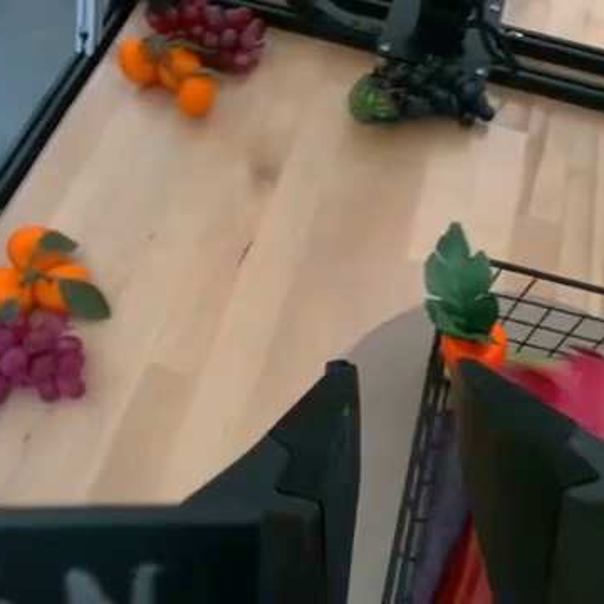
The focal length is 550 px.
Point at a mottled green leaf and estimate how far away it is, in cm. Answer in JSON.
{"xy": [88, 302], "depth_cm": 46.1}
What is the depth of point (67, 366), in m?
0.429
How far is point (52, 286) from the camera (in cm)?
45.4
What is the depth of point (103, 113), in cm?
56.8
